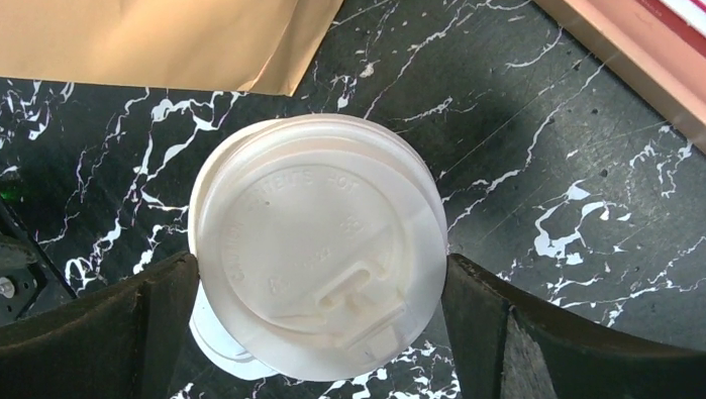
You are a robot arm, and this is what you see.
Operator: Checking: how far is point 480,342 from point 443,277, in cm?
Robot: 3.4cm
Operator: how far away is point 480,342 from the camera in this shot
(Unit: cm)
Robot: 10.8cm
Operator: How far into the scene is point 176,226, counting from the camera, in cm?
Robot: 31.0cm
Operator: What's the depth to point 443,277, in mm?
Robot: 140mm
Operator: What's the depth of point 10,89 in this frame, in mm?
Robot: 340mm
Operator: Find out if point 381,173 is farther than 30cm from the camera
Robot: No
